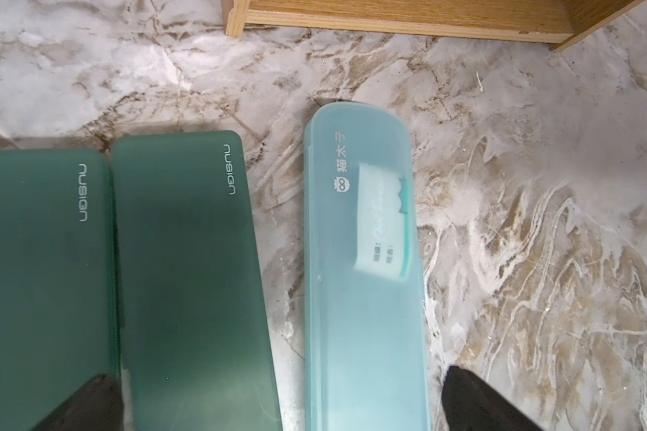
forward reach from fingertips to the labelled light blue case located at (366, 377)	67 mm
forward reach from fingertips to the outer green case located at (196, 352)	52 mm
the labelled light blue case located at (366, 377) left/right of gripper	right
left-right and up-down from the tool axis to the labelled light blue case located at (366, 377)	right by 48 mm; down by 85 mm
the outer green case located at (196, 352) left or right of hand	left
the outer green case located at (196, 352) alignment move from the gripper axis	left by 42 mm; down by 48 mm
